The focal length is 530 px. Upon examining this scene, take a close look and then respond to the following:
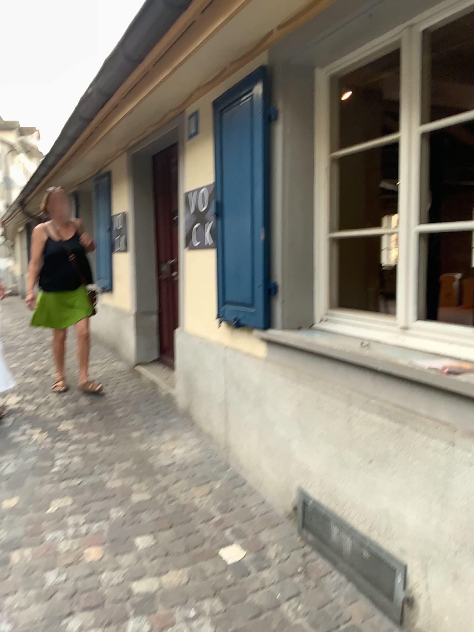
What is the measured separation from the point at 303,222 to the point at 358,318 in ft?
1.77

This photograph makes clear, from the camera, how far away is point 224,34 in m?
2.38

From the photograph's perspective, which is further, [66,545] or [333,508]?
[66,545]

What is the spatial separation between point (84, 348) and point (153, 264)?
96cm

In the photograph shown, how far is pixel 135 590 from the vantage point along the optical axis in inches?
82.0

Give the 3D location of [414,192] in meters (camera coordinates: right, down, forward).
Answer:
(0.68, -0.47, 2.03)

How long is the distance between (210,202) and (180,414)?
1584mm

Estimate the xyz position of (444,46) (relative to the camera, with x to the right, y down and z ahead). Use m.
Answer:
(1.16, -1.50, 2.96)

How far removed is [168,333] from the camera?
4.63 meters

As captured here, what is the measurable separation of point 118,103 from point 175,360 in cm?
185

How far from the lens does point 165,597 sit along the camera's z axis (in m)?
2.05

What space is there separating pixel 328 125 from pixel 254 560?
2.01m

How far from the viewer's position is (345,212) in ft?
8.91

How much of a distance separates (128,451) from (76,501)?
61 cm

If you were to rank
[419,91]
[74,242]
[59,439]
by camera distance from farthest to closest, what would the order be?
1. [74,242]
2. [59,439]
3. [419,91]

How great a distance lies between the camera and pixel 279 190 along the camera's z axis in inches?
98.0

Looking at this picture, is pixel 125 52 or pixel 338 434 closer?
pixel 338 434

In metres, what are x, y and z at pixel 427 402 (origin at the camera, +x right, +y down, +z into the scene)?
(0.61, 0.28, 1.69)

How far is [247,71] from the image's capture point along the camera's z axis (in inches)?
108

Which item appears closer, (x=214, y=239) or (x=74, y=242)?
(x=214, y=239)

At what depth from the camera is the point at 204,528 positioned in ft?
8.20

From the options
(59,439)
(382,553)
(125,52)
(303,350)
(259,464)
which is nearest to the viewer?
(382,553)

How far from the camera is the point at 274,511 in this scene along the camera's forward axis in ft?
8.50
